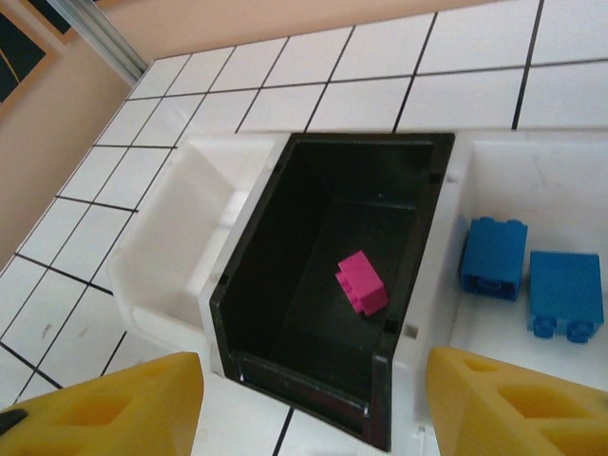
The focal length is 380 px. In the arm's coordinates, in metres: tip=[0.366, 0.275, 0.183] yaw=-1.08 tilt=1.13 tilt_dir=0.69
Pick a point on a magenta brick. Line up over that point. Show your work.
Magenta brick: pixel (357, 277)
Going straight down, the gripper lands at: (410, 433)
Offset right in the image ~ -0.021 m
Offset up in the image ~ 0.096 m
Image right, in the arm's axes = (cos(yaw), sin(yaw)) = (cos(-1.08), sin(-1.08)) = (0.471, -0.882)
Image up, in the arm's axes = (-sin(yaw), cos(yaw)) = (0.882, 0.471)
Move = offset right * image right + offset up * image up = -0.021 * (0.471, -0.882) + 0.096 * (0.882, 0.471) = (0.075, 0.064) m
Goal = tip + move = (0.366, 0.275) + (0.075, 0.064) = (0.441, 0.339) m
Length of the move = sqrt(0.075**2 + 0.064**2) = 0.099 m
Already lined up (within 0.02 m)? 0.099 >= 0.02, so no
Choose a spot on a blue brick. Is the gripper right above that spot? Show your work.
Blue brick: pixel (566, 306)
Going straight down, the gripper lands at: (410, 433)
Offset right in the image ~ 0.088 m
Offset up in the image ~ 0.055 m
Image right, in the arm's axes = (cos(yaw), sin(yaw)) = (cos(-1.08), sin(-1.08)) = (0.471, -0.882)
Image up, in the arm's axes = (-sin(yaw), cos(yaw)) = (0.882, 0.471)
Move = offset right * image right + offset up * image up = 0.088 * (0.471, -0.882) + 0.055 * (0.882, 0.471) = (0.090, -0.052) m
Goal = tip + move = (0.366, 0.275) + (0.090, -0.052) = (0.456, 0.223) m
Length of the move = sqrt(0.090**2 + (-0.052)**2) = 0.104 m
Lined up (within 0.02 m)? 0.104 >= 0.02, so no
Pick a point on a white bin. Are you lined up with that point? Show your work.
White bin: pixel (197, 209)
Going straight down, the gripper lands at: (410, 433)
Offset right in the image ~ -0.170 m
Offset up in the image ~ 0.204 m
Image right, in the arm's axes = (cos(yaw), sin(yaw)) = (cos(-1.08), sin(-1.08)) = (0.471, -0.882)
Image up, in the arm's axes = (-sin(yaw), cos(yaw)) = (0.882, 0.471)
Move = offset right * image right + offset up * image up = -0.170 * (0.471, -0.882) + 0.204 * (0.882, 0.471) = (0.100, 0.246) m
Goal = tip + move = (0.366, 0.275) + (0.100, 0.246) = (0.466, 0.521) m
Length of the move = sqrt(0.100**2 + 0.246**2) = 0.266 m
Lined up (within 0.02 m)? 0.266 >= 0.02, so no
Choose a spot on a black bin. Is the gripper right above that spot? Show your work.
Black bin: pixel (343, 195)
Going straight down, the gripper lands at: (410, 433)
Offset right in the image ~ -0.029 m
Offset up in the image ~ 0.186 m
Image right, in the arm's axes = (cos(yaw), sin(yaw)) = (cos(-1.08), sin(-1.08)) = (0.471, -0.882)
Image up, in the arm's axes = (-sin(yaw), cos(yaw)) = (0.882, 0.471)
Move = offset right * image right + offset up * image up = -0.029 * (0.471, -0.882) + 0.186 * (0.882, 0.471) = (0.150, 0.113) m
Goal = tip + move = (0.366, 0.275) + (0.150, 0.113) = (0.516, 0.388) m
Length of the move = sqrt(0.150**2 + 0.113**2) = 0.188 m
Lined up (within 0.02 m)? 0.188 >= 0.02, so no
